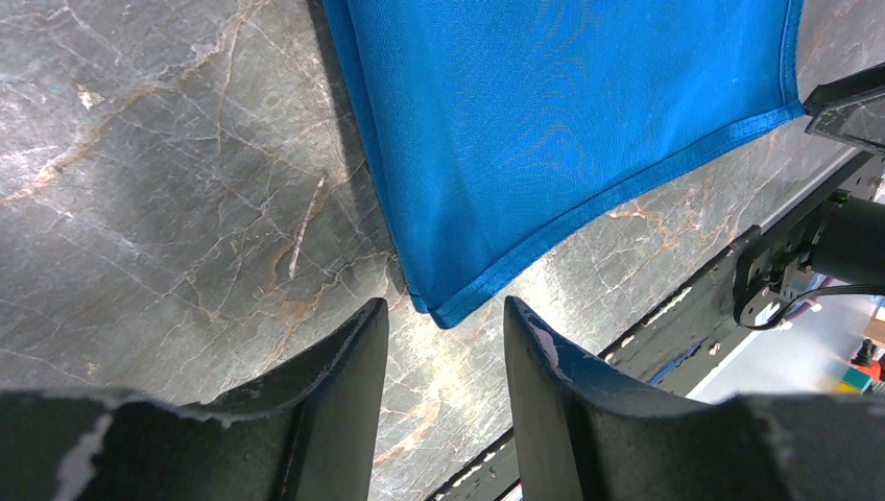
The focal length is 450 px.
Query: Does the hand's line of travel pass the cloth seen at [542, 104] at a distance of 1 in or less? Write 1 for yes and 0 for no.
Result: 0
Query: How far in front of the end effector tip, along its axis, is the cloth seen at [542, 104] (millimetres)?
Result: 66 mm forward.
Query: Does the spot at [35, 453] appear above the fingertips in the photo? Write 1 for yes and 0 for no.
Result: 0.
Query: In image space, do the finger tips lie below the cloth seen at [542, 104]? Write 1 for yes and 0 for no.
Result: 1.
